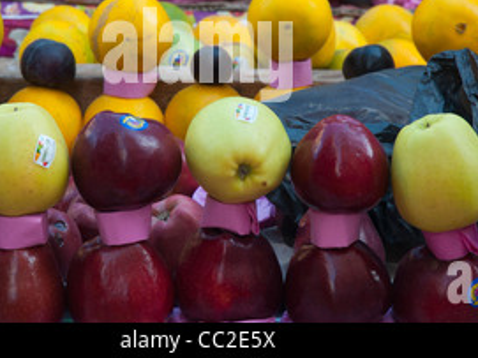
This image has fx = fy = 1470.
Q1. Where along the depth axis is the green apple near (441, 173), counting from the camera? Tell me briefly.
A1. Its depth is about 102.8cm.

